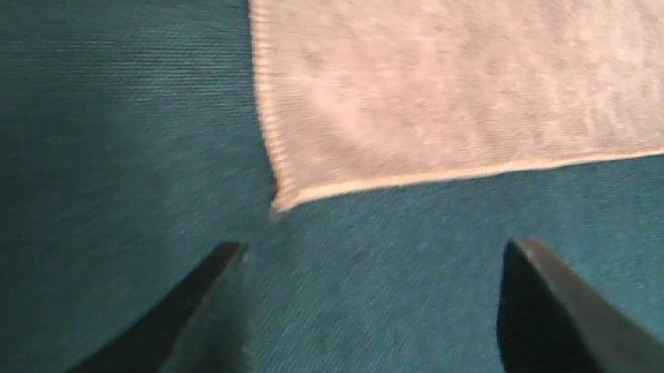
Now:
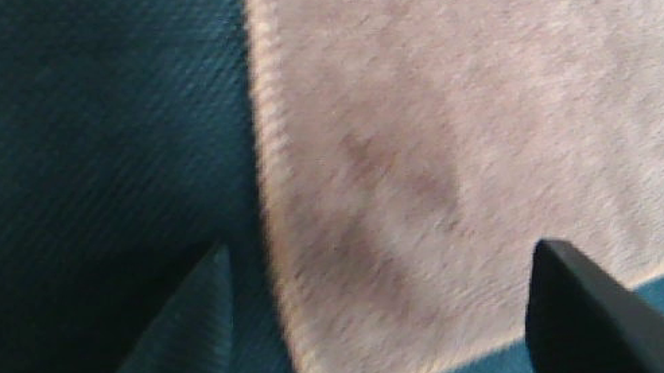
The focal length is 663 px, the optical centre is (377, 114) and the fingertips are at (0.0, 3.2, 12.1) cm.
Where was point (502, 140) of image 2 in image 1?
[395, 67]
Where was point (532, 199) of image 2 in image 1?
[416, 104]
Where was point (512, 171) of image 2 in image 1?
[401, 86]
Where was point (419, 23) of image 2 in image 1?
out of view
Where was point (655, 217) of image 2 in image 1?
[503, 132]
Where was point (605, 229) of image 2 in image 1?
[466, 132]
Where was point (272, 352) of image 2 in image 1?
[259, 153]
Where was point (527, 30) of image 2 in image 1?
[409, 9]
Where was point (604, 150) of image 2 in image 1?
[464, 85]
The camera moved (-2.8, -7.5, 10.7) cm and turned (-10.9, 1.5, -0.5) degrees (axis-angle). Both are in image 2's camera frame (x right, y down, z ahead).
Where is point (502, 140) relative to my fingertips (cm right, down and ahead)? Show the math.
In image 1: (395, 67)
Lens distortion: small
Corrected for the turn = (395, 67) rotated by (10.9, -1.5, 0.5) degrees = (379, -63)
Disparity in y = -63 − 140 = -203 px
Pixels from centre = -63 − 114 = -177 px
Depth = (focal length × move down − pixels from centre × move ahead) / disparity = (663 × (-7.5) − (-177) × 10.7) / (-203) = (-4972.5 − (-1893.9)) / (-203) = -3078.6 / (-203) = 15.2 cm
Right of the camera = (x − centre x) × depth / focal length = (502 − 377) × 15.2 / 663 = 2.9 cm
Down from the camera = (y − centre y) × depth / focal length = (140 − 114) × 15.2 / 663 = 0.6 cm
From the fingertips = (right, down, depth) − fingertips = (2.9, 0.6, 15.2) − (0.0, 3.2, 12.1) = (2.9, -2.6, 3.1) cm
Would closing now pinch that exact spot? no
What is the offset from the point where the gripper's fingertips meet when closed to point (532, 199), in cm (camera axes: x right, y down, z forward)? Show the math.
In image 1: (416, 104)
Lens distortion: small
Corrected for the turn = (416, 104) rotated by (10.9, -1.5, 0.5) degrees = (400, -24)
Disparity in y = -24 − 199 = -223 px
Pixels from centre = -24 − 114 = -138 px
Depth = (focal length × move down − pixels from centre × move ahead) / disparity = (663 × (-7.5) − (-138) × 10.7) / (-223) = (-4972.5 − (-1476.6)) / (-223) = -3495.9 / (-223) = 15.7 cm
Right of the camera = (x − centre x) × depth / focal length = (532 − 377) × 15.7 / 663 = 3.7 cm
Down from the camera = (y − centre y) × depth / focal length = (199 − 114) × 15.7 / 663 = 2.0 cm
From the fingertips = (right, down, depth) − fingertips = (3.7, 2.0, 15.7) − (0.0, 3.2, 12.1) = (3.7, -1.2, 3.6) cm
Would closing now pinch that exact spot? no
